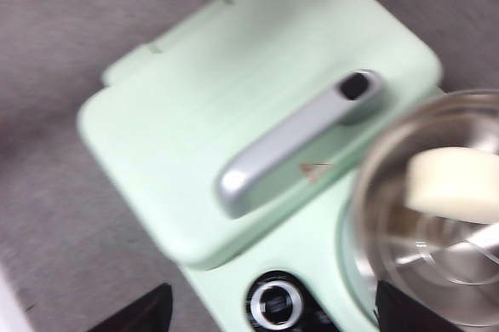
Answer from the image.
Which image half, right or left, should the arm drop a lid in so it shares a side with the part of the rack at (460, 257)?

Right.

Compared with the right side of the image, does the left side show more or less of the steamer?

Less.

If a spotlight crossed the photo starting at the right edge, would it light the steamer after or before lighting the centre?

Before.

